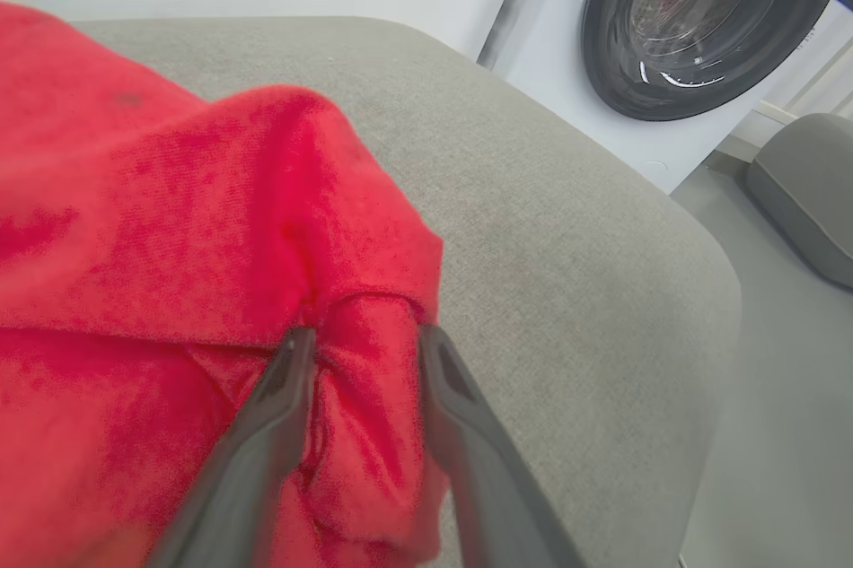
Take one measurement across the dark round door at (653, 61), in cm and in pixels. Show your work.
Actual size ≈ 33.2 cm
Opposite edges: (582, 61), (784, 61)
Size in pixels = 784 - 582 = 202 px
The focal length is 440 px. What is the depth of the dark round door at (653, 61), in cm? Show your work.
Depth = focal length * actual size / size in pixels = 440 * 33.2 / 202 = 72.3 cm
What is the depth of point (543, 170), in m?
0.348
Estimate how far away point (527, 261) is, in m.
0.258
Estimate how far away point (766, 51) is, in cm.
69.8
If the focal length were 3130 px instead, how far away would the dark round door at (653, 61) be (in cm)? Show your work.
Depth = focal length * actual size / size in pixels = 3130 * 33.2 / 202 = 514.4 cm
